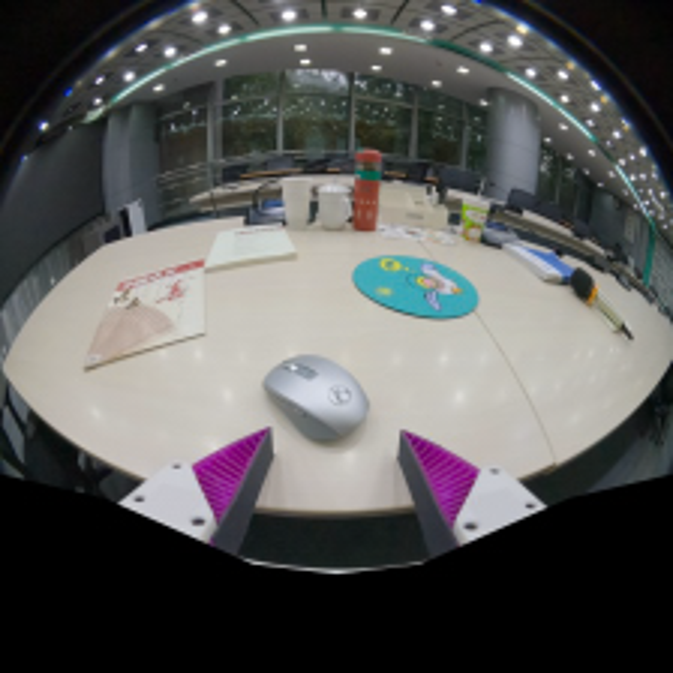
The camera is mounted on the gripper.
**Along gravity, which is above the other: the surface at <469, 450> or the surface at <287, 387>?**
surface at <287, 387>

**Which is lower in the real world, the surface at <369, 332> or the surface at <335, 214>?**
surface at <369, 332>

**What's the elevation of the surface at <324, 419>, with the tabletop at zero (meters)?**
0.027

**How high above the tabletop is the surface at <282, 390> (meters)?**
0.028

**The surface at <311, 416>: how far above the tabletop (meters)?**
0.025

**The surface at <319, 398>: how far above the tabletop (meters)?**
0.032

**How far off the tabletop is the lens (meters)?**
0.196

